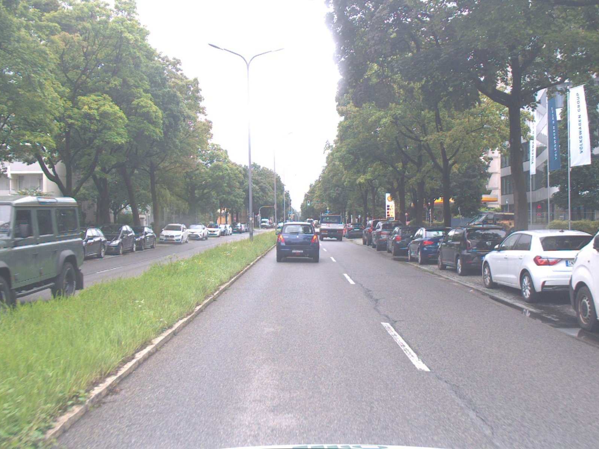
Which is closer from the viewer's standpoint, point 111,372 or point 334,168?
point 111,372

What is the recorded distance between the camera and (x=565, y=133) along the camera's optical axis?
4503cm

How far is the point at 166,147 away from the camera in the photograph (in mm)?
41803

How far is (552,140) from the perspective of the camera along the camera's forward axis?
43.3 meters

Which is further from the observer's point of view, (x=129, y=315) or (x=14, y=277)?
(x=14, y=277)

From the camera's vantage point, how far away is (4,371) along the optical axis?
15.4 ft

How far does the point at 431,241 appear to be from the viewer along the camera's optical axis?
22971 millimetres

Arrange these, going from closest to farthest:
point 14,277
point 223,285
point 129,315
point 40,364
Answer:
point 40,364 < point 129,315 < point 14,277 < point 223,285

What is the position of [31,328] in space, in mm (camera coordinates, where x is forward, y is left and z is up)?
(6467, 2845, -1053)

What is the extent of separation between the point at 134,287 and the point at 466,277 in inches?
419

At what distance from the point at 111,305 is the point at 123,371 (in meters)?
2.95

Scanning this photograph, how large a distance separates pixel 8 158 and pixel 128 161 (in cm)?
1557

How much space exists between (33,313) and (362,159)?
35229 millimetres

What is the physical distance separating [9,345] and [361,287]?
990cm

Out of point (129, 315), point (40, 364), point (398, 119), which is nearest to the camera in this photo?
point (40, 364)

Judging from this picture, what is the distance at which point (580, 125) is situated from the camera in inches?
1562

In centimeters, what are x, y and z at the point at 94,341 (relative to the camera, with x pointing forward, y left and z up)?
(598, 201, -110)

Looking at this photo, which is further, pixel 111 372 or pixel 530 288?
pixel 530 288

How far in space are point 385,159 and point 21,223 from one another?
2911cm

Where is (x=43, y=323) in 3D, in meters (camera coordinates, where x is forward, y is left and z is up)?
(7.05, 2.97, -1.09)

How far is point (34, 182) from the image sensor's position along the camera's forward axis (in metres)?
61.1

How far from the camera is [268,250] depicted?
30.8 metres

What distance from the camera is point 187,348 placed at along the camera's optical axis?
7423 millimetres
